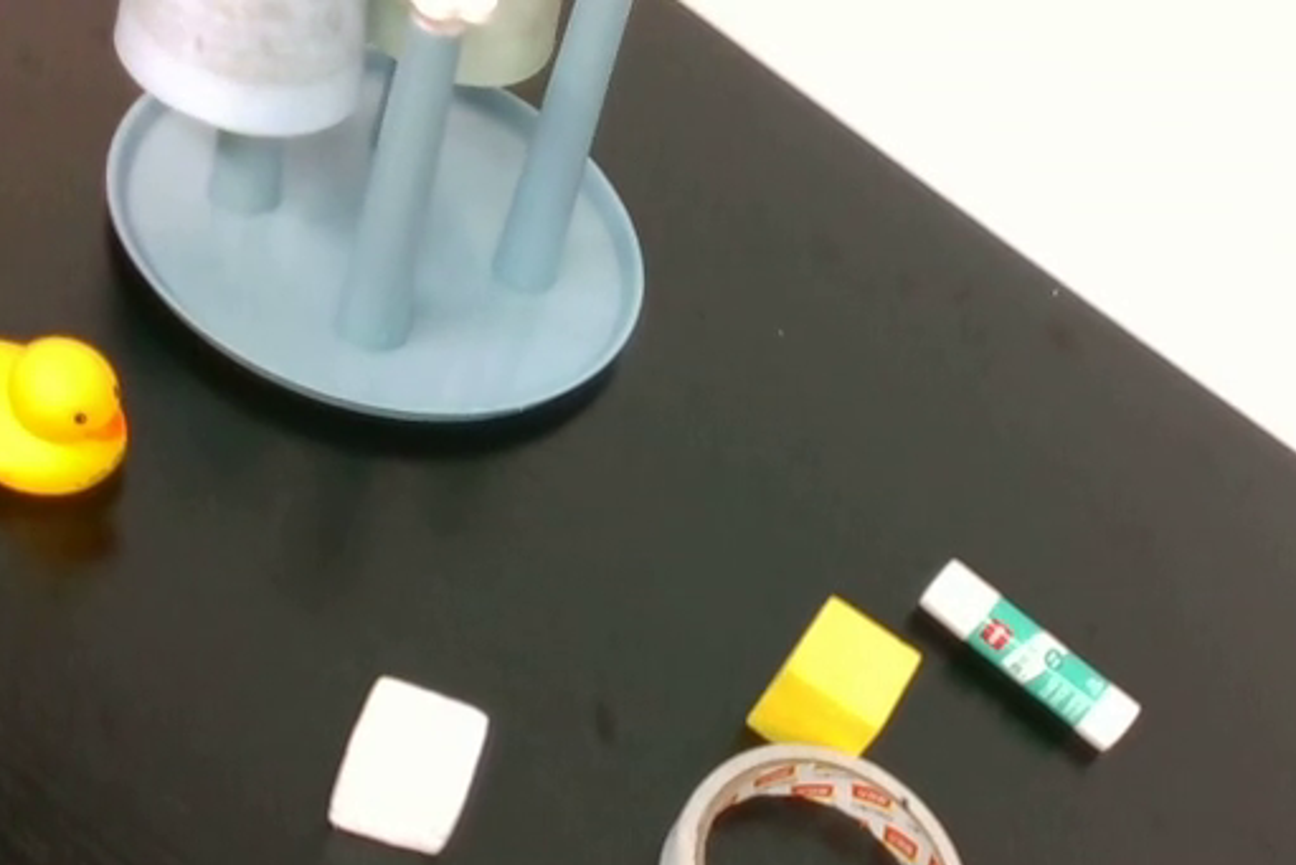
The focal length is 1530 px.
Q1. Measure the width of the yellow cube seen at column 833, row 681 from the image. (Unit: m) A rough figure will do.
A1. Approximately 0.04 m

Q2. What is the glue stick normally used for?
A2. Sticking paper together

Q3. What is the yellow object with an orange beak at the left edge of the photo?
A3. It is a rubber duck.

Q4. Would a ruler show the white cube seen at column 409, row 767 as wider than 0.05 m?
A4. No

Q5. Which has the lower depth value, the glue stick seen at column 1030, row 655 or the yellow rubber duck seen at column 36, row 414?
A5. The yellow rubber duck

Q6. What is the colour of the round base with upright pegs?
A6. The round base with upright pegs is light greyish blue.

